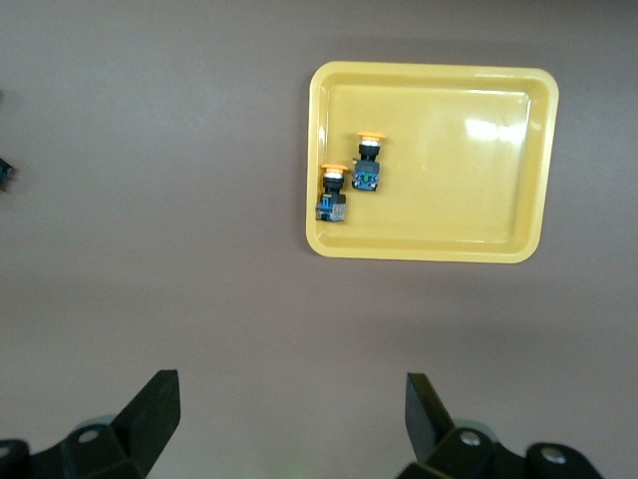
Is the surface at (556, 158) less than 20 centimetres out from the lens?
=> no
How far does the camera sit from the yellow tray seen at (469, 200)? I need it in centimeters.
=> 56.4
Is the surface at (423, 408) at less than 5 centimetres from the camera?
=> no
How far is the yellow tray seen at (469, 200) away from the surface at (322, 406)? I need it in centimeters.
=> 39.7
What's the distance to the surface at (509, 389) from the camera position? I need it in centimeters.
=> 61.4
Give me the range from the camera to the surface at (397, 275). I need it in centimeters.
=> 58.5
